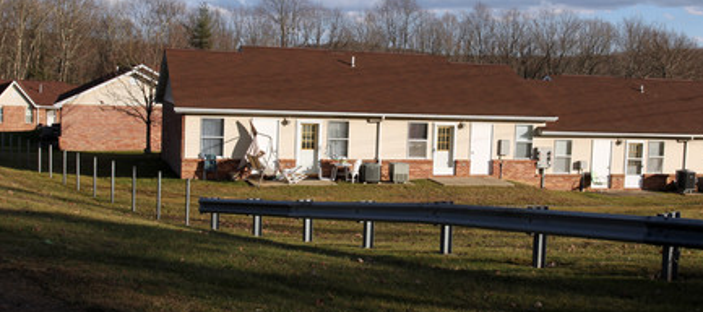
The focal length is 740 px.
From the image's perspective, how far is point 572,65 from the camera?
7607 cm

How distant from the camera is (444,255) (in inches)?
376

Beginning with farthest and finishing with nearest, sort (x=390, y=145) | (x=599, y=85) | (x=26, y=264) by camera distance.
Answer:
(x=599, y=85) → (x=390, y=145) → (x=26, y=264)

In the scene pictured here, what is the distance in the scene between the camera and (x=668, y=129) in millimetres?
30899

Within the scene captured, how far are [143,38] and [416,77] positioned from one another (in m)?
46.7

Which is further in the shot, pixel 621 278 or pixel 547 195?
pixel 547 195

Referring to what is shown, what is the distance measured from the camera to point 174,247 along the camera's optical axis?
947 cm

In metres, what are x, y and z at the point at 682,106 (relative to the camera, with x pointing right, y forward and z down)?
(15.33, 33.55, -2.29)

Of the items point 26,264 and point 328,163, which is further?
point 328,163

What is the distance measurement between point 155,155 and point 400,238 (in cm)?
2537

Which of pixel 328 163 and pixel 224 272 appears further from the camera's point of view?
pixel 328 163

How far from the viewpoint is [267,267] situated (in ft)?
27.6

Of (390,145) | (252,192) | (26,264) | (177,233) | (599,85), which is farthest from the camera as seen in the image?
(599,85)

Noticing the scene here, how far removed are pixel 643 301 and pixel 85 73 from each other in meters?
80.5

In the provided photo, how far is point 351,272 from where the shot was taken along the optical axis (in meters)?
8.27

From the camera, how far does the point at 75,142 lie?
40781mm

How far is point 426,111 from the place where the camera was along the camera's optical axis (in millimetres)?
27979

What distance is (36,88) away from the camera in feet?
196

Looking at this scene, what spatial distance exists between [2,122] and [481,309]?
195 ft

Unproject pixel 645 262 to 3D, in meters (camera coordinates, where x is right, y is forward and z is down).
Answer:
(3.60, 8.96, 1.30)

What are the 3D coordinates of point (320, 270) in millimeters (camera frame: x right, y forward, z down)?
(-342, 8281, 1276)

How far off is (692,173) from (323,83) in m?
15.9

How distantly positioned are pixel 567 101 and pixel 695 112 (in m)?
6.02
